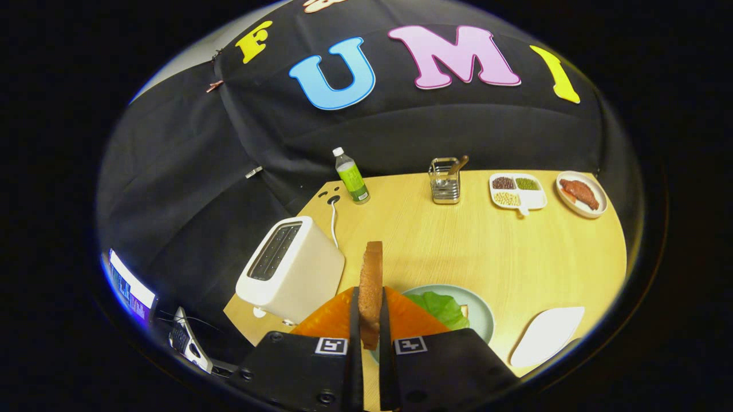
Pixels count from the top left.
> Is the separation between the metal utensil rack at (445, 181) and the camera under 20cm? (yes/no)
no
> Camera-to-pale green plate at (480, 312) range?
21.9cm
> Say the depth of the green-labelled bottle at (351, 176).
57.4cm
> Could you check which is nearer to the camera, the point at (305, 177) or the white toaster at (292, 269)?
the white toaster at (292, 269)
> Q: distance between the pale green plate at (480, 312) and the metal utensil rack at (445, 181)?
36.1cm
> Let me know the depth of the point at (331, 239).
51.8cm
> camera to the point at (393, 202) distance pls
58.5cm
